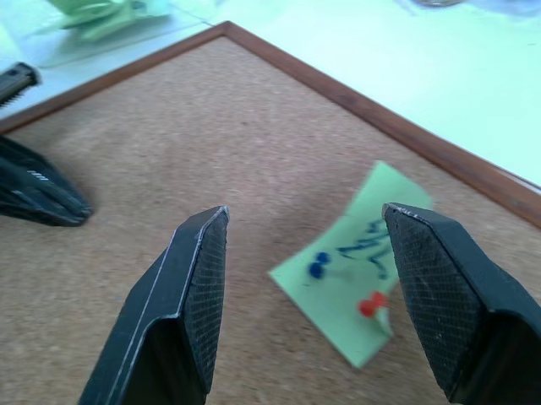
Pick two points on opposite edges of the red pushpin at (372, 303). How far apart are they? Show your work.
Actual span ≈ 1.3 cm
Edges: (361, 313), (384, 294)
Span in the image = sqrt((384 - 361)^2 + (313 - 294)^2) = 30 px
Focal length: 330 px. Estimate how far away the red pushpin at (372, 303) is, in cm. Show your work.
Depth = focal length * actual span / span in the image = 330 * 1.3 / 30 = 14.3 cm
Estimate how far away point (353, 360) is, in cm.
12.3
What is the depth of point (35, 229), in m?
0.181
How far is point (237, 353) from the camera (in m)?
0.130
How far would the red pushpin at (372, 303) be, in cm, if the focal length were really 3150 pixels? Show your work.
Depth = focal length * actual span / span in the image = 3150 * 1.3 / 30 = 136.5 cm
